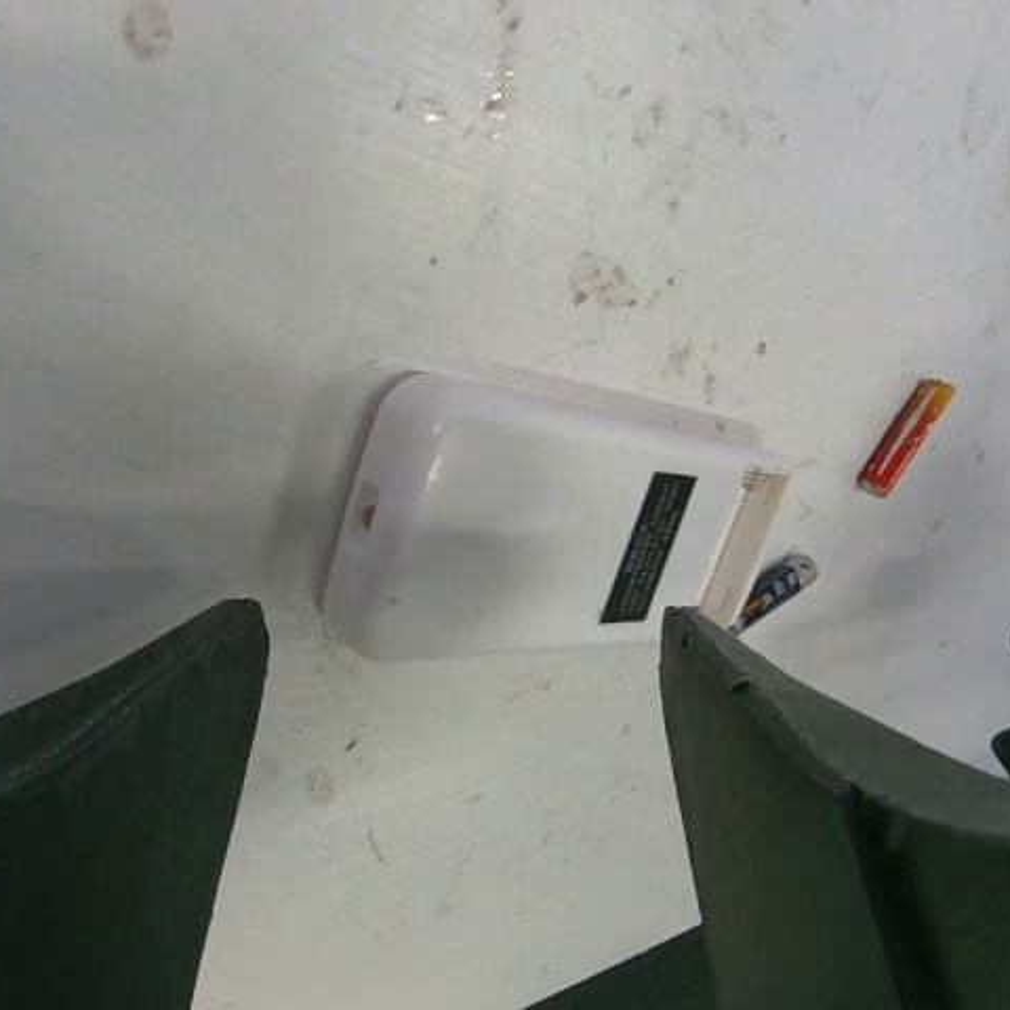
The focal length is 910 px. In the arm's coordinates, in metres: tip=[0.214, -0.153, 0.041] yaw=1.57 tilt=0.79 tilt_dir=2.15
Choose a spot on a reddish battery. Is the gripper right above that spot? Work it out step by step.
Reddish battery: at (901, 440)
Going straight down, the gripper lands at: (390, 570)
Error right in the picture ~ 0.203 m
Error up in the picture ~ -0.032 m, after correcting for the viewing angle (in raw pixels, the point is above the landing spot)
Picture right, in the arm's axes = (cos(yaw), sin(yaw)) = (cos(1.57), sin(1.57)) = (0.001, 1.000)
Picture up, in the arm's axes = (-sin(yaw), cos(yaw)) = (-1.000, 0.001)
Move = error right * picture right + error up * picture up = 0.203 * (0.001, 1.000) + (-0.032) * (-1.000, 0.001) = (0.032, 0.203) m
New position = tip + move = (0.214, -0.153) + (0.032, 0.203) = (0.246, 0.050) m
Distance to move = sqrt(0.032**2 + 0.203**2) = 0.206 m
Lined up (within 0.02 m)? 0.206 >= 0.02, so no
